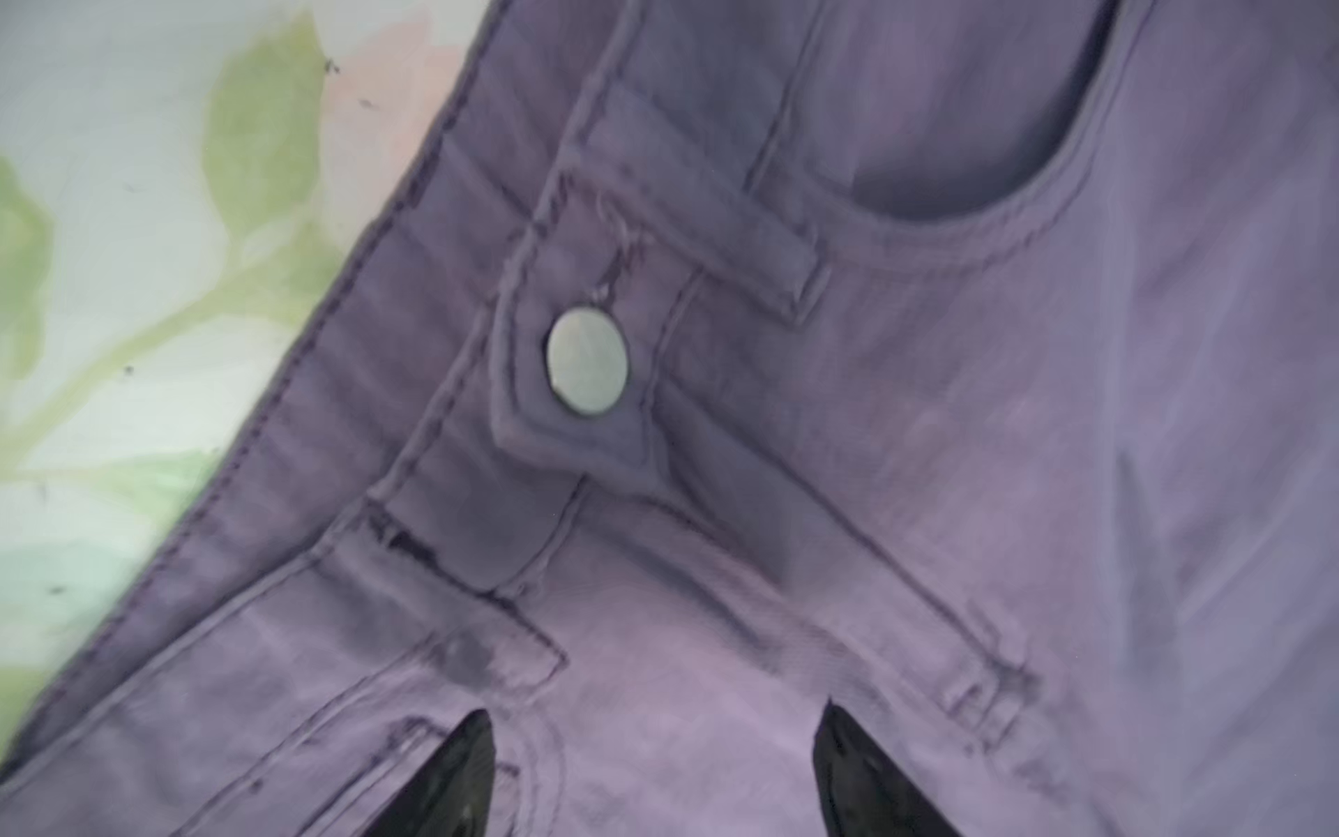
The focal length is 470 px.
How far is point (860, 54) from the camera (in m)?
0.103
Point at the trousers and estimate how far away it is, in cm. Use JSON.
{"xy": [946, 489], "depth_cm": 13.0}
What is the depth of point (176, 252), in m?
0.089
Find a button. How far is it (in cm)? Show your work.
Pixel: (588, 350)
Edges: (546, 366), (627, 357)
Size in the image = √((627 - 546)² + (366 - 357)²) = 81 px
Actual size ≈ 1.8 cm
Distance from the camera = focal length · actual size / size in the image = 470 · 1.8 / 81 = 10.4 cm
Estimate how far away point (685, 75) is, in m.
0.097
